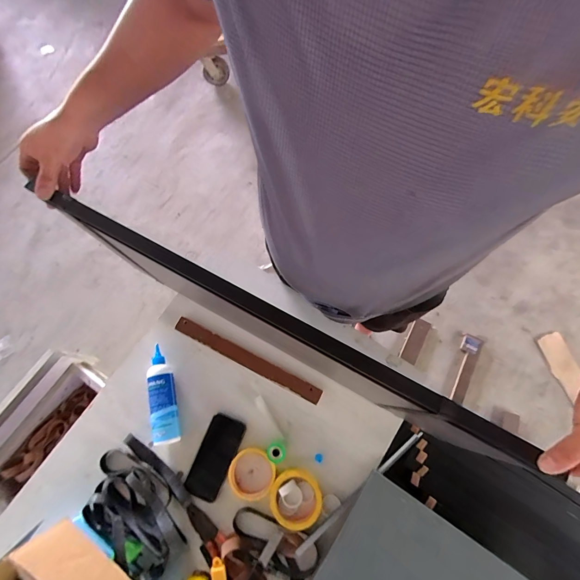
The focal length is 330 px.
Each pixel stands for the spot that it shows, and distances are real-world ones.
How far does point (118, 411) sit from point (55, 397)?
0.375 meters

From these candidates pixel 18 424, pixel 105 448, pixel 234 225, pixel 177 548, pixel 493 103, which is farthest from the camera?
pixel 234 225

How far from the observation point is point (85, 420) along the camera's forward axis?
704mm

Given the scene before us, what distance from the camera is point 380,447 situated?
2.249 ft

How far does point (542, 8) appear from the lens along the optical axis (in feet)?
0.506

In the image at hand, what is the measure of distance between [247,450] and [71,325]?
4.078 ft

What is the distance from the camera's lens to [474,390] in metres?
1.376

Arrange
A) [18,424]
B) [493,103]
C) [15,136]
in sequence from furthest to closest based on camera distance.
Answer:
[15,136], [18,424], [493,103]

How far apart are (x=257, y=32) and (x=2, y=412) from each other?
1010 millimetres

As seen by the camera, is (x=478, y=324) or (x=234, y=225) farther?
(x=234, y=225)

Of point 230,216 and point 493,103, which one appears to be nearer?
point 493,103

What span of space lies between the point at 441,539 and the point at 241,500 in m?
0.402

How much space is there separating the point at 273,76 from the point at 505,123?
159mm

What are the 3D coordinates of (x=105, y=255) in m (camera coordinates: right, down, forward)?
(-0.897, -0.168, 1.611)

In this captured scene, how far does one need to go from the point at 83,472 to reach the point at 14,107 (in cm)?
243.5

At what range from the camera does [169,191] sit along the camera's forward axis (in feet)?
5.795

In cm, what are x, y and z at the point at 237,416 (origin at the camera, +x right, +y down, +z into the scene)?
(-11.2, 26.9, 70.6)

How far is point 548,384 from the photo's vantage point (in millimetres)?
1398

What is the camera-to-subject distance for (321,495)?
64.4cm

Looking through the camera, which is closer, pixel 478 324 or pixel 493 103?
pixel 493 103

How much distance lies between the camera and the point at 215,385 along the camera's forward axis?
0.723 m

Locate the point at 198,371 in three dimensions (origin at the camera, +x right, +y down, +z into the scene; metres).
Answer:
(-0.202, 0.181, 0.734)

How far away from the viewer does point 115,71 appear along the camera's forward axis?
469 millimetres
